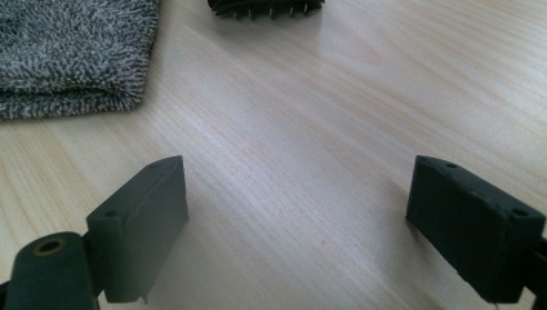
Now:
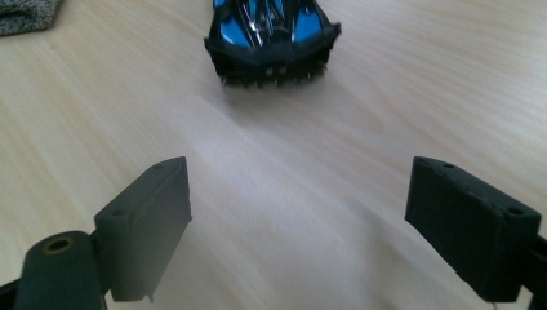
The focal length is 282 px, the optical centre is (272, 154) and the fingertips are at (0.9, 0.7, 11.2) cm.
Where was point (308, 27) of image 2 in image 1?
out of view
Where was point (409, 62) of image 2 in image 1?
[409, 1]
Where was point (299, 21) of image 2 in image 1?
out of view
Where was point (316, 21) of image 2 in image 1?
out of view
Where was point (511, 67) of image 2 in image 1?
[515, 9]
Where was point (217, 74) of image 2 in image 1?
[209, 5]
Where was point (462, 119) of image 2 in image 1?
[465, 55]
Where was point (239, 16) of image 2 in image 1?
out of view
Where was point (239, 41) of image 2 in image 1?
out of view
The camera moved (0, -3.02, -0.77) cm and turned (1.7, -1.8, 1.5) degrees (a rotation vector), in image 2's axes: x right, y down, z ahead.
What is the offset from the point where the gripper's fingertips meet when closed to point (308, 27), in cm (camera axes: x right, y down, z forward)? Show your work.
Same point in image 1: out of view, so can't triangulate
Estimated depth: about 15.2 cm
Right of the camera = (x - centre x) * depth / focal length = (308 - 272) * 15.2 / 282 = 1.9 cm
Down from the camera = (y - centre y) * depth / focal length = (27 - 154) * 15.2 / 282 = -6.8 cm
From the fingertips = (right, down, depth) - fingertips = (1.9, -6.8, 15.2) - (0.9, 0.7, 11.2) = (1.0, -7.5, 4.0) cm
Between the fingers? no
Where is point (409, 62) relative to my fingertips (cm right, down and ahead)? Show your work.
Same point in image 1: (409, 1)
Lens distortion: small
Without the rotation = (409, 1) rotated by (-1.7, 1.8, -1.5) degrees = (414, 6)
Parallax in y = 6 - 62 = -56 px
Pixels from centre = 6 - 154 = -148 px
Depth = (focal length * move down - pixels from centre * move ahead) / parallax = (282 * (-3.02) - (-148) * (-0.77)) / (-56) = (-851.64 - 113.96) / (-56) = -965.6 / (-56) = 17.2 cm
Right of the camera = (x - centre x) * depth / focal length = (409 - 272) * 17.2 / 282 = 8.4 cm
Down from the camera = (y - centre y) * depth / focal length = (62 - 154) * 17.2 / 282 = -5.6 cm
From the fingertips = (right, down, depth) - fingertips = (8.4, -5.6, 17.2) - (0.9, 0.7, 11.2) = (7.5, -6.3, 6.0) cm
Between the fingers? no
